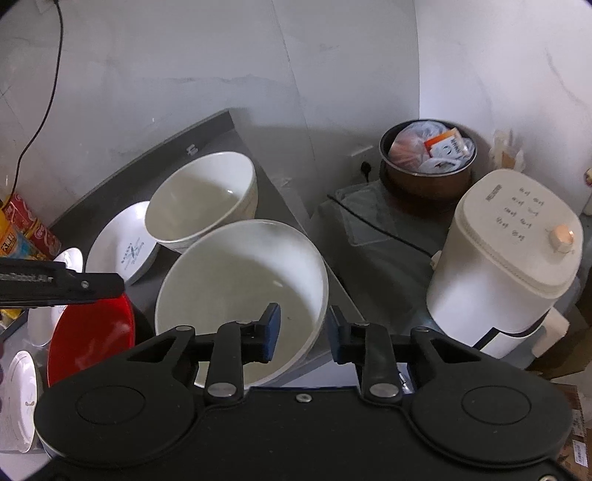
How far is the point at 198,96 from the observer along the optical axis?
19.36 inches

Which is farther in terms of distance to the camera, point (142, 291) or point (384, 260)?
point (384, 260)

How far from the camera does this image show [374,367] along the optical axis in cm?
6.6

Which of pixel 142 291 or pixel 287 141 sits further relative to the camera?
pixel 287 141

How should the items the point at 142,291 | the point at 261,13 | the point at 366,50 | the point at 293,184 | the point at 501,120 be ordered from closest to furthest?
the point at 142,291
the point at 261,13
the point at 501,120
the point at 366,50
the point at 293,184

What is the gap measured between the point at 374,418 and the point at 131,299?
1.300 feet

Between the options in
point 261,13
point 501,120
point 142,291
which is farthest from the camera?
point 501,120

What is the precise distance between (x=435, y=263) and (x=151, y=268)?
1.698 ft

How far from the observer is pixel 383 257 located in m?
0.58

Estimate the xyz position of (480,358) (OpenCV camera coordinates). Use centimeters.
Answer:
(5.1, 3.3, 6.2)

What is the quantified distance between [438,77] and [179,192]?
0.73 metres

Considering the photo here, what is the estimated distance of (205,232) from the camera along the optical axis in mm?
271

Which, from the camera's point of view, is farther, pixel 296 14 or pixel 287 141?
pixel 287 141

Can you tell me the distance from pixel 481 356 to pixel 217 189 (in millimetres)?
384

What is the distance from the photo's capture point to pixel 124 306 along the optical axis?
26.6 cm

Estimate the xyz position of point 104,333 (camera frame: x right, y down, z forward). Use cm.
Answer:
(-25.6, 11.5, 27.0)

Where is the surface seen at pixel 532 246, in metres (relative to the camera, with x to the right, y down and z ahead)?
(0.282, 0.003, 0.254)

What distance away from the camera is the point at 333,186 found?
85.2 cm

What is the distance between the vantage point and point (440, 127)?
1.889 ft

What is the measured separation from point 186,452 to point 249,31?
629 mm

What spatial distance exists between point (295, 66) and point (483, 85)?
46.9 centimetres

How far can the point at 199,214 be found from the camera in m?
0.38

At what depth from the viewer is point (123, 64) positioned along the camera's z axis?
14.35 inches
